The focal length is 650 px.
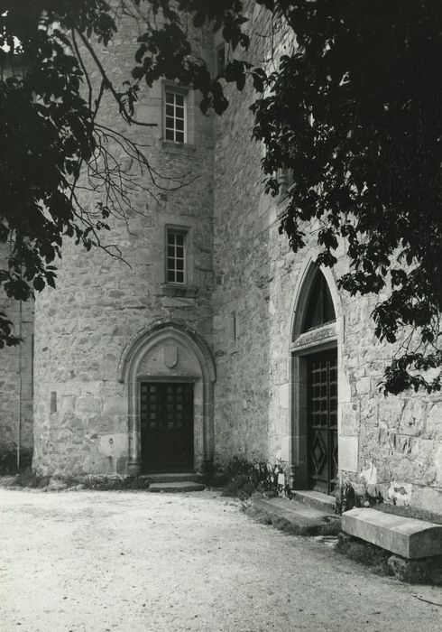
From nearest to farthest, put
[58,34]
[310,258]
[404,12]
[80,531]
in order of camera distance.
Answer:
[404,12] < [58,34] < [80,531] < [310,258]

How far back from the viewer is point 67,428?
10852 mm

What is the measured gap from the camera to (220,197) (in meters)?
11.6

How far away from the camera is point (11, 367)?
13914mm

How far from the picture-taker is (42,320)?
458 inches

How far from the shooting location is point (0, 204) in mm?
3395

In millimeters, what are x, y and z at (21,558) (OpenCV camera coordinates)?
(-1722, 2087, 5559)

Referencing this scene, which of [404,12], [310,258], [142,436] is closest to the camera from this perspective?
[404,12]

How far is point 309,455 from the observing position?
8.48 m

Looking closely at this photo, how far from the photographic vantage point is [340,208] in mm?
3547

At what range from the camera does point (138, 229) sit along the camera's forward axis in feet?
36.6

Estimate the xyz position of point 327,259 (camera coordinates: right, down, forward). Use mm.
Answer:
(633, -334, 3820)

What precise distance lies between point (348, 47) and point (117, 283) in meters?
8.55

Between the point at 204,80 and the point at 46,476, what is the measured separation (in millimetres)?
9225

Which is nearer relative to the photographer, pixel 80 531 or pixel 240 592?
pixel 240 592

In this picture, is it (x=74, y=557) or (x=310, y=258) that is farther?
(x=310, y=258)

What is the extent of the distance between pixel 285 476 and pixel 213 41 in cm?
814

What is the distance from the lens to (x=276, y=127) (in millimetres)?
3426

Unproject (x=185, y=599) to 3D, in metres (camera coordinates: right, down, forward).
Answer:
(-0.24, 1.90, 4.31)

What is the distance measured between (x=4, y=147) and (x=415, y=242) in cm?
222

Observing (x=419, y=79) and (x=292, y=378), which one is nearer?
(x=419, y=79)

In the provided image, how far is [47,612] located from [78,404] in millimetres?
6921

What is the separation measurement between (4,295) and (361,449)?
9678mm
